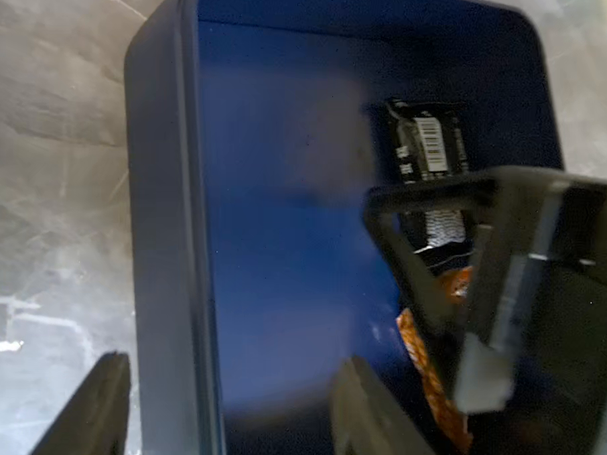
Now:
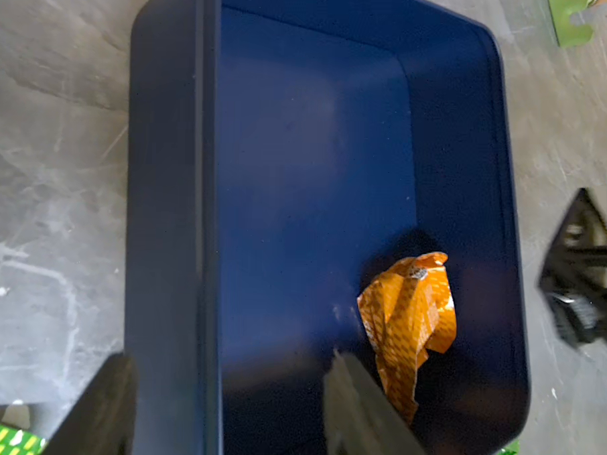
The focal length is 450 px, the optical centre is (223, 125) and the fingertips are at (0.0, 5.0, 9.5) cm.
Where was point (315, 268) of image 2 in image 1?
[342, 290]
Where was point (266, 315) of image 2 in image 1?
[285, 344]
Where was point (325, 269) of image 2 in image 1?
[355, 291]
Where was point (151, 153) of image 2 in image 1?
[147, 188]
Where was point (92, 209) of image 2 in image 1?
[103, 251]
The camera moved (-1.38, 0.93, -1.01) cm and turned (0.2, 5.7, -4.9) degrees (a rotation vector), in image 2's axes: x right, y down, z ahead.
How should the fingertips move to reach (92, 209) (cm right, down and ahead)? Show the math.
Match in image 1: (103, 251)
Lens distortion: small
Without the rotation = (103, 251) rotated by (-0.2, -5.7, 4.9) degrees = (43, 244)
Shift in x = 43 - 92 = -49 px
Pixels from centre = 43 - 223 = -180 px
Depth = (focal length × move right - pixels from centre × move ahead) / shift = (450 × (-1.38) - (-180) × (-1.01)) / (-49) = (-621 - 181.8) / (-49) = -802.8 / (-49) = 16.4 cm
Right of the camera ≈ -4.8 cm
Down from the camera ≈ 2.9 cm
From the fingertips = (right, down, depth) - fingertips = (-4.8, 2.9, 16.4) - (0.0, 5.0, 9.5) = (-4.8, -2.1, 6.9) cm
Would the fingertips close on that exact spot? no
